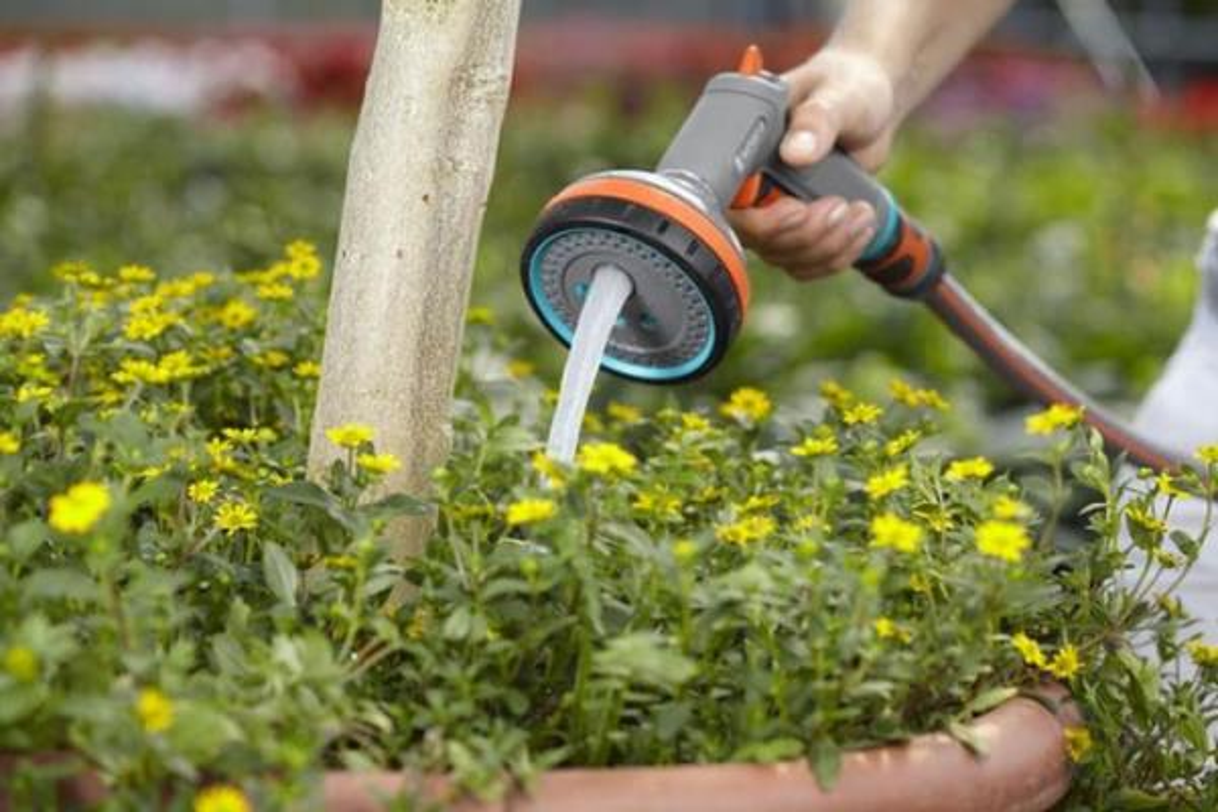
lens-to-spray nozzle head seen at 654,266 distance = 1.3 m
dist the spray nozzle head seen at 654,266 to the point at 912,577 = 0.2 m
farthest of the orange accent on nozzle seen at 670,212 and the teal ring on nozzle seen at 884,232 = the teal ring on nozzle
range to the point at 912,577 = 1.2 m
spatial distance the orange accent on nozzle seen at 670,212 to the teal ring on nozzle seen at 884,232 = 0.3 m
d(the point at 589,607, the point at 1009,695) = 0.2 m
the point at 589,607 camera range = 1.2 m
